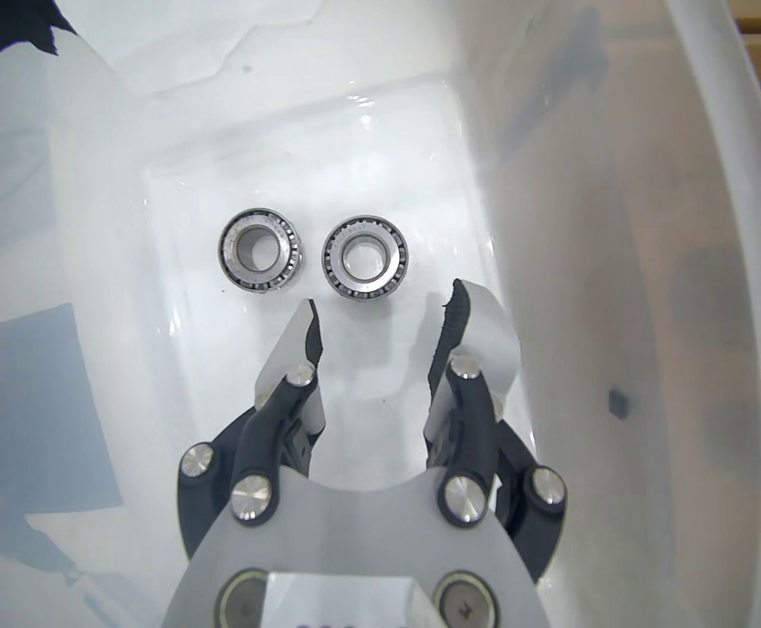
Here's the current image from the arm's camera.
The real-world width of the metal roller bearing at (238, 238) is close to 3.7 cm.
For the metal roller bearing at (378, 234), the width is 3.8 cm.
